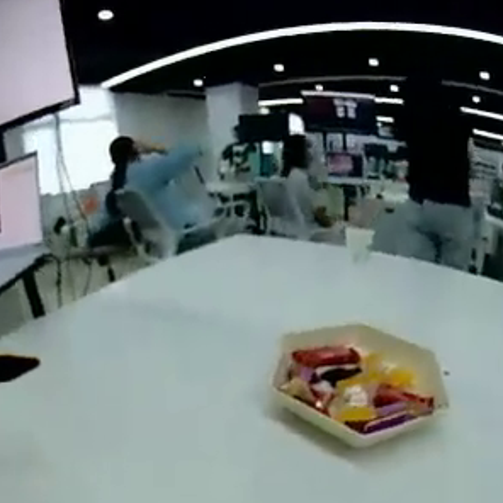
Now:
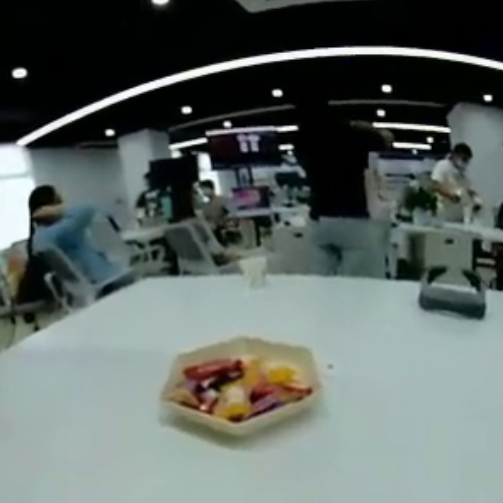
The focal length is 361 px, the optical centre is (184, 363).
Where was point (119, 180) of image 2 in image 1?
[205, 132]
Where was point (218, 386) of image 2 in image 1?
[334, 380]
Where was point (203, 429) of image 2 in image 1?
[314, 430]
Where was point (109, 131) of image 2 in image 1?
[198, 81]
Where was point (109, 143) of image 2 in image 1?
[197, 93]
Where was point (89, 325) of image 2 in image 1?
[173, 282]
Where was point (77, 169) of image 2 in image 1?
[162, 115]
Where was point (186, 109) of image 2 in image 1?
[278, 67]
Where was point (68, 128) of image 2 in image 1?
[156, 74]
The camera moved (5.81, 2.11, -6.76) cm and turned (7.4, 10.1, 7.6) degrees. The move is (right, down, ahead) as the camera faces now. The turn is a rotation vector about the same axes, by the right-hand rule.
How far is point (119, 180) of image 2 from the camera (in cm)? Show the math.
Match in image 1: (205, 132)
Lens distortion: too large to triangulate
Depth: about 601.1 cm
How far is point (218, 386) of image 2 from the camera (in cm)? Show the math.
Match in image 1: (334, 380)
Lens distortion: too large to triangulate
Depth: about 47.5 cm
